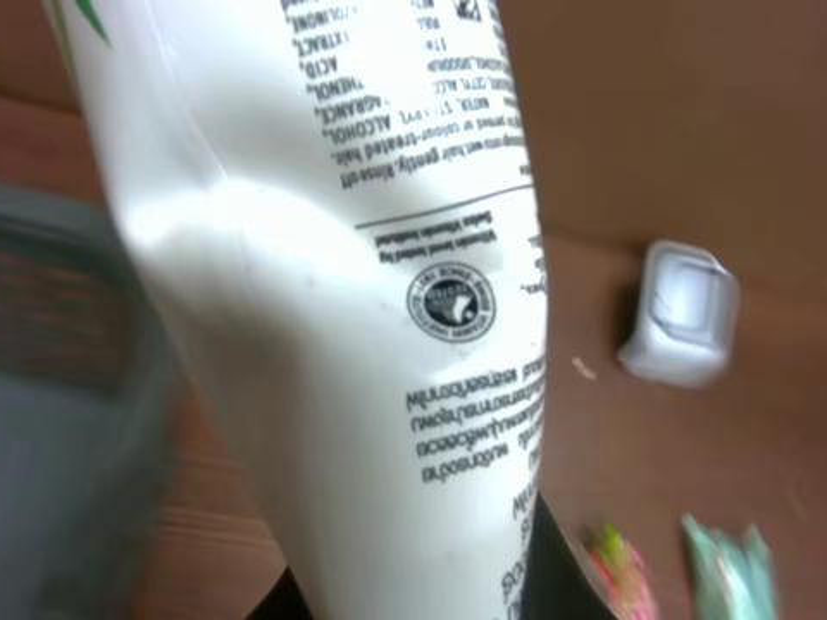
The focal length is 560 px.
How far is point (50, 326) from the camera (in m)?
0.510
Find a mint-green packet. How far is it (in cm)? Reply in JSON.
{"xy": [733, 567], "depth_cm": 51.9}
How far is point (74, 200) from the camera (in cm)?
56.9
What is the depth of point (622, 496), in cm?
56.7
